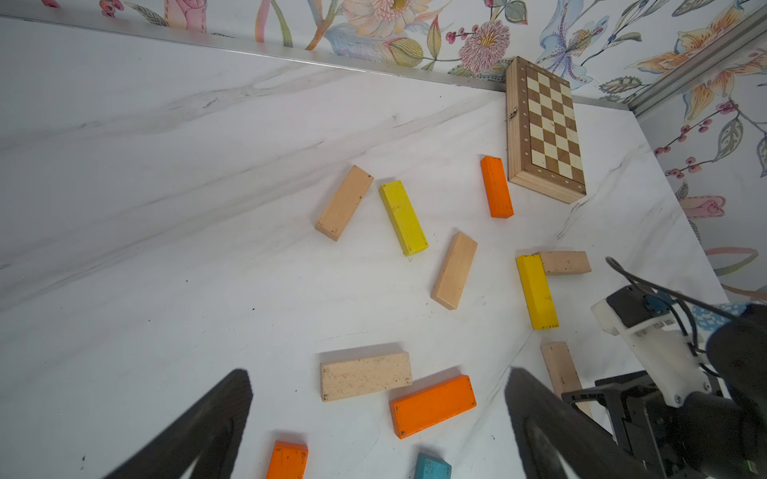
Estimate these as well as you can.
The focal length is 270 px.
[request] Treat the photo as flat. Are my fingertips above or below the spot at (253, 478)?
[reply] Above
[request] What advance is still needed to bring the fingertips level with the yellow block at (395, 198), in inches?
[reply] 9.9in
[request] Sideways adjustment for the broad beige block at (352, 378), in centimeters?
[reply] 2.5cm left
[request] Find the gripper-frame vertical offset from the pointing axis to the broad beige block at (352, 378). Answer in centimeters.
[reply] 14.0cm down
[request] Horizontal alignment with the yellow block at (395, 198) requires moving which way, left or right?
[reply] Right
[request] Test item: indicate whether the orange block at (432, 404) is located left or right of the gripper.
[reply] Right
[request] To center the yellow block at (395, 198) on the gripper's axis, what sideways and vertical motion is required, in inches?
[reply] 0.8in right; 1.0in down
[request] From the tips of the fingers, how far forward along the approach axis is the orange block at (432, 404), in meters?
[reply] 0.104m
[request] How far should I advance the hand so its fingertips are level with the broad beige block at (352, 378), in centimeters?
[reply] 10.6cm
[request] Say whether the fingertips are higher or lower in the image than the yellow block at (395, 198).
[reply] Lower
